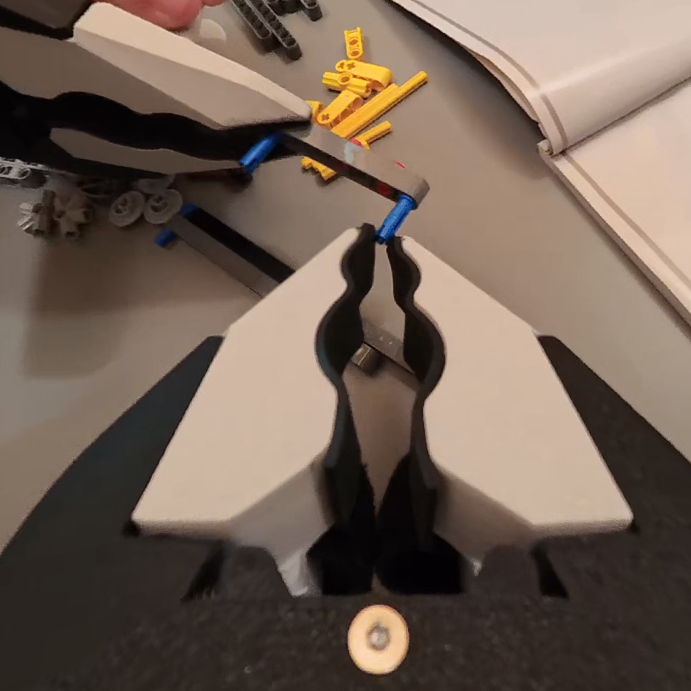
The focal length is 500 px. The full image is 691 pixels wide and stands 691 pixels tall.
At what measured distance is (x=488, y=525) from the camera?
67 millimetres

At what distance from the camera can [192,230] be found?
0.22 m

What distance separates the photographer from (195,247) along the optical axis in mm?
217

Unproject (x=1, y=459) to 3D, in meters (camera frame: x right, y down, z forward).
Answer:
(-0.134, 0.043, 0.217)

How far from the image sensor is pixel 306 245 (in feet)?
0.69

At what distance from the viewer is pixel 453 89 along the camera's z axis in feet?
0.71

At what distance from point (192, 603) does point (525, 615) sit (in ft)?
0.12

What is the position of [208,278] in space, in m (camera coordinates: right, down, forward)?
(-0.058, -0.030, 0.219)

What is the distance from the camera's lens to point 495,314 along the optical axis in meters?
0.10

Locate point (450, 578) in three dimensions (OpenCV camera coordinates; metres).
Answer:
(0.032, 0.068, 0.157)

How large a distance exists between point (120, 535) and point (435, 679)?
0.136ft

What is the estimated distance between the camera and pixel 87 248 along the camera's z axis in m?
0.24

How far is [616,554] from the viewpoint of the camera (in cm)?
6.1

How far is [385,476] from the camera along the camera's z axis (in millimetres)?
172
